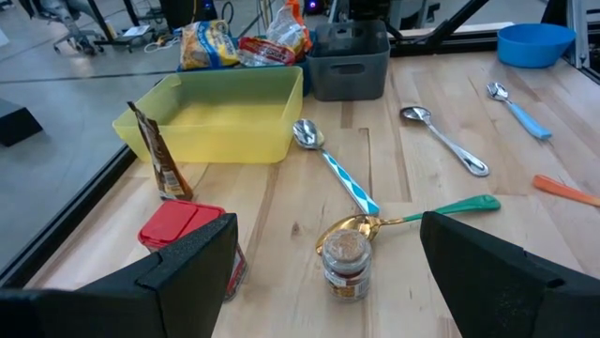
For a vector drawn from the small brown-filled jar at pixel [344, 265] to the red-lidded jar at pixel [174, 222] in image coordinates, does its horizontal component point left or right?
left
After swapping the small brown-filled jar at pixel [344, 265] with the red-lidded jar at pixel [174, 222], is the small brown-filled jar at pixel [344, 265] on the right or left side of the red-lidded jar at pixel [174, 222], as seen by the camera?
left
